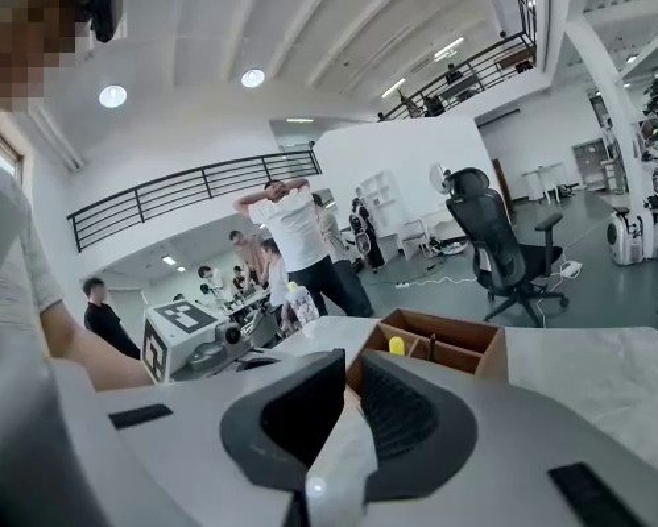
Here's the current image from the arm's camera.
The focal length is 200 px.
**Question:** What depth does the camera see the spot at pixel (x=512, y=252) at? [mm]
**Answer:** About 903 mm from the camera.

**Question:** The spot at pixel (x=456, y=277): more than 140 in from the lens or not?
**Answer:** no

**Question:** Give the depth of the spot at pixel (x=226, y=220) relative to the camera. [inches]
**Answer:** Around 165.8 in.

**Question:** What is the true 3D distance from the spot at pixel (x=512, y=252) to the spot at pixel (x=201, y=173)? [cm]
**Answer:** roughly 532.4 cm

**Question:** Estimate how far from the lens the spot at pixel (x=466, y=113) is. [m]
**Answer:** 3.067 m or so.

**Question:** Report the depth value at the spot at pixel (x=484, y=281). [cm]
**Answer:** Somewhere near 113.9 cm.

